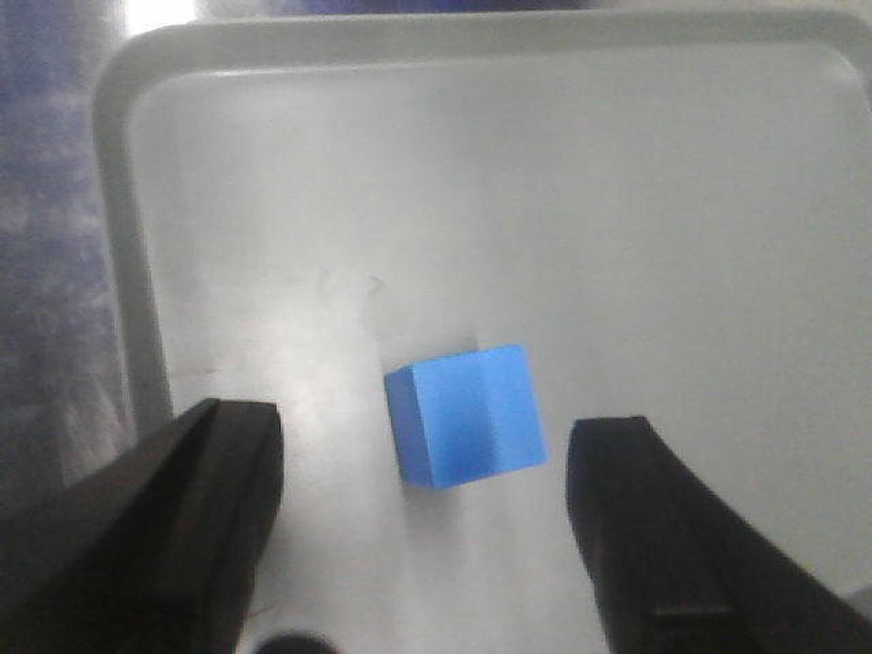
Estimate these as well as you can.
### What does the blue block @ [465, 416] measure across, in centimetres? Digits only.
4.4

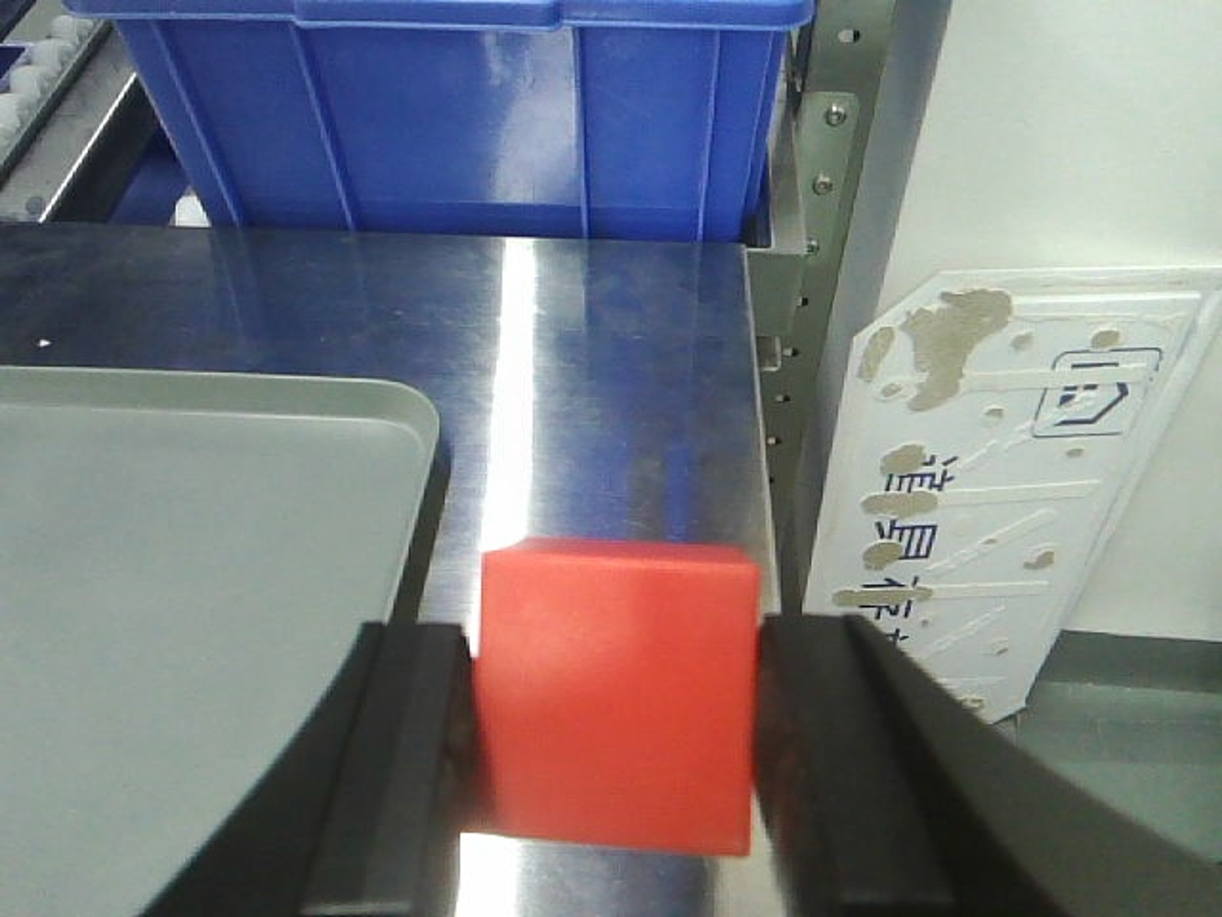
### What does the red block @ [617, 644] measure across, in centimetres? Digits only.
3.2

